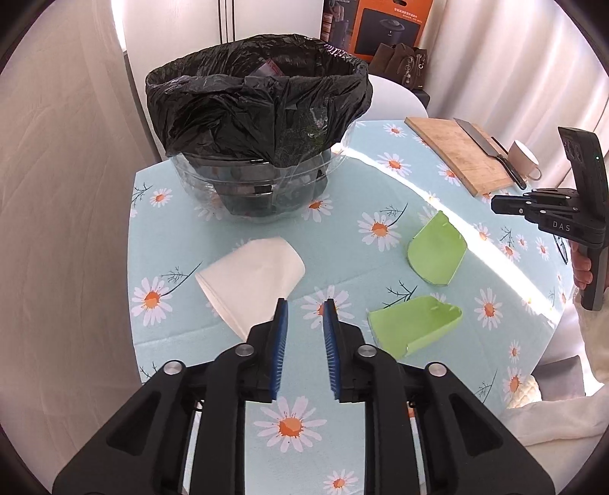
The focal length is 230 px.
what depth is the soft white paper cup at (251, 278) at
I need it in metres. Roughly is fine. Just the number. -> 0.20
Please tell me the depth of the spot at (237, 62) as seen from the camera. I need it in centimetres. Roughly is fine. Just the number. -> 26
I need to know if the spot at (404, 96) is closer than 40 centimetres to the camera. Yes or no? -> no
